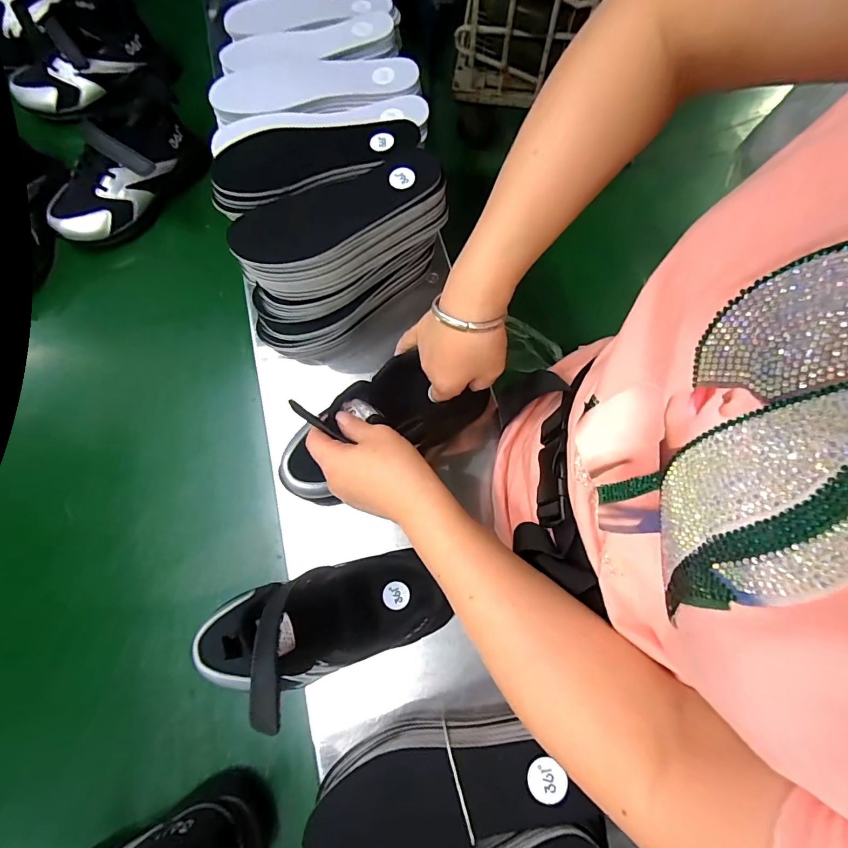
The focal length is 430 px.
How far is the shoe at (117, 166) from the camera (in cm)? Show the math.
Edge pixels: (55, 233), (177, 115)
Real span across the line of sight ≈ 20.4 cm
Apparent span = √((177 - 55)² + (233 - 115)²) = 170 px
Depth = focal length · real span / apparent span = 430 · 20.4 / 170 = 51.6 cm
